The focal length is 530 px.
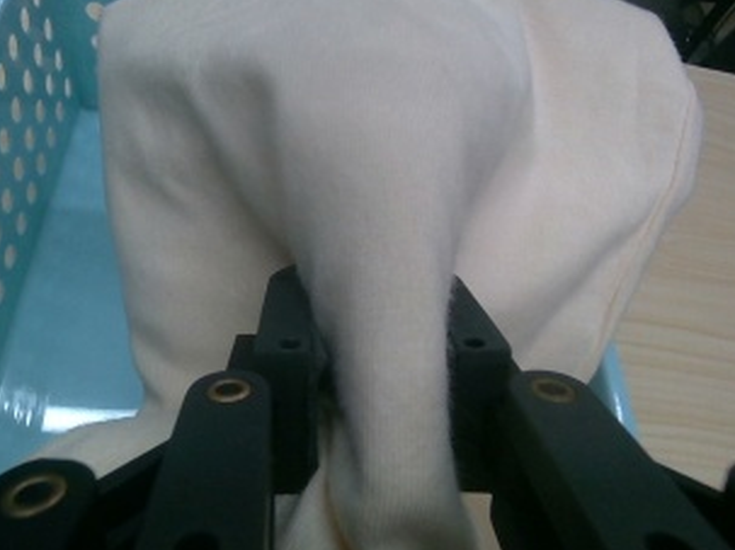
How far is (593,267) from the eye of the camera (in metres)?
0.144

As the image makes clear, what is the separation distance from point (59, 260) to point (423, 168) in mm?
187

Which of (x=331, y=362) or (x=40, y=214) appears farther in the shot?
(x=40, y=214)

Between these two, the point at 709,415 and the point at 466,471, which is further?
the point at 709,415

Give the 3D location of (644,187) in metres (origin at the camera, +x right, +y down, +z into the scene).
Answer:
(0.072, -0.023, 0.146)

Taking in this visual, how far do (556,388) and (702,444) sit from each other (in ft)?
0.801

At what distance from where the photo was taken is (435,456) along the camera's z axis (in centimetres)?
8.0

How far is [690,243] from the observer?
0.336 m

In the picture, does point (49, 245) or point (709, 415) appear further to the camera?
point (709, 415)

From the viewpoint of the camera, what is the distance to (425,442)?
0.080 meters

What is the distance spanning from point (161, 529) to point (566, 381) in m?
0.057

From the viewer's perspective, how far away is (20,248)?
0.194 meters

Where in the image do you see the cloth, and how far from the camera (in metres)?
[379,212], 0.084 metres

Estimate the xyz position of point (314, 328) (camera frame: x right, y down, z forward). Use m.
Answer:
(-0.009, 0.009, 0.089)

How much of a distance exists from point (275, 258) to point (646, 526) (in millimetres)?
91

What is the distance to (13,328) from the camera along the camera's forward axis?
19.2 centimetres

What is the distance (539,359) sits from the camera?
0.450ft

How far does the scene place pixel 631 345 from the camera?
28.6 centimetres
